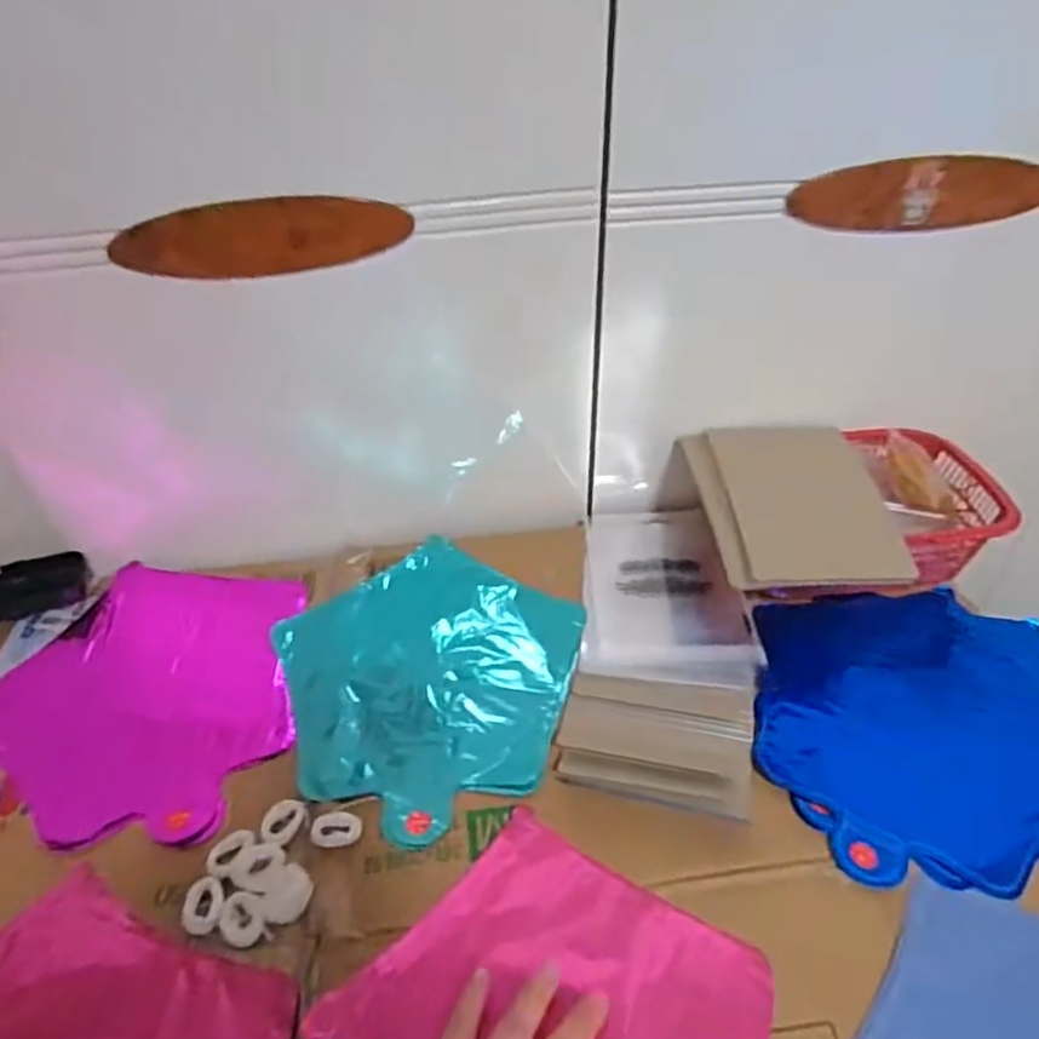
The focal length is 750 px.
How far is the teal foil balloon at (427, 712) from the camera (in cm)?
56.0
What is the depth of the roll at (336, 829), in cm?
46.0
